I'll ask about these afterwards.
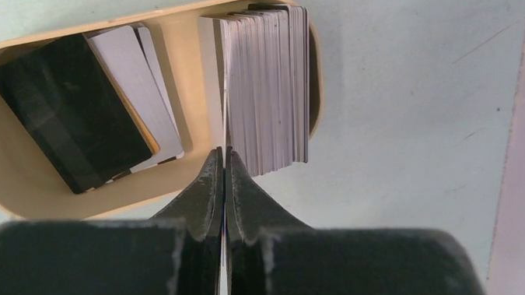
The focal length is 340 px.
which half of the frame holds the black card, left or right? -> Left
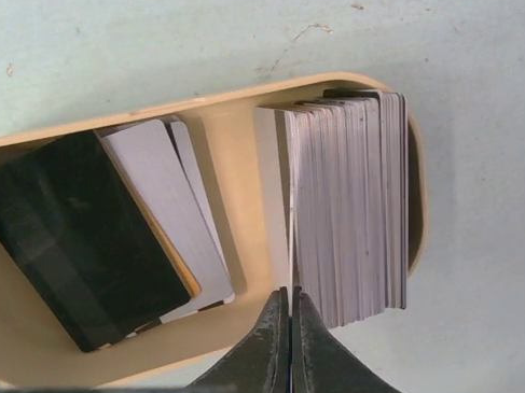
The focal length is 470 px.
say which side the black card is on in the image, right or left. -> Left
